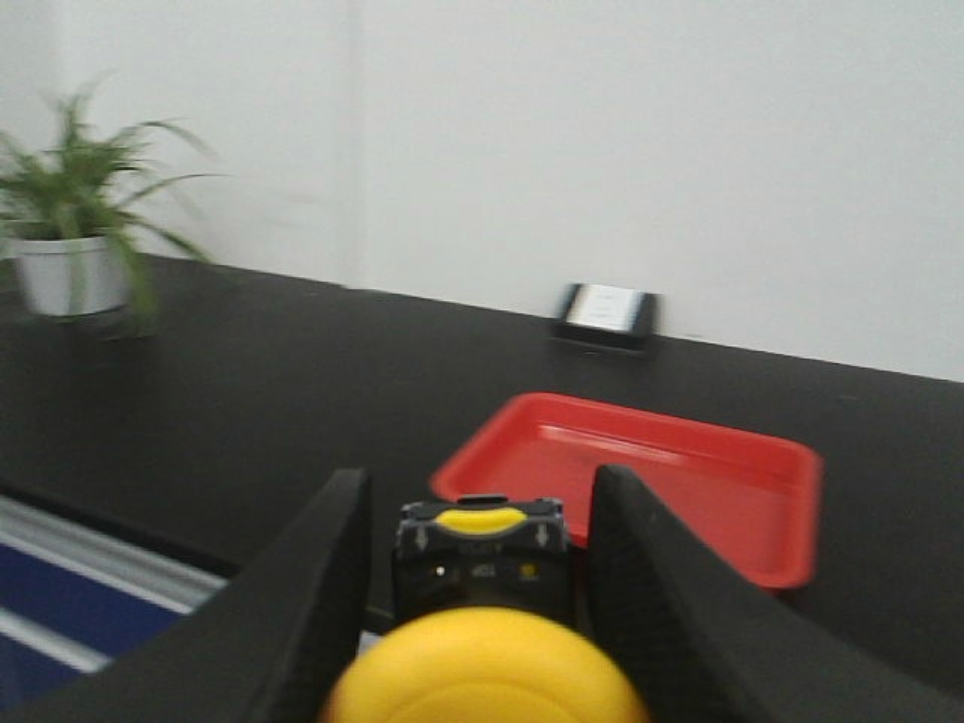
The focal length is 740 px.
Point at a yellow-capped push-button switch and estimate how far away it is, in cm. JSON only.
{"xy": [460, 520], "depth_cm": 11.5}
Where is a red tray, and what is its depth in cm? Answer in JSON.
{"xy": [744, 488], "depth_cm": 76.1}
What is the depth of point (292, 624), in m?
0.074
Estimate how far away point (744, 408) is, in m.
0.942
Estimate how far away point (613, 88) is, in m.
1.090
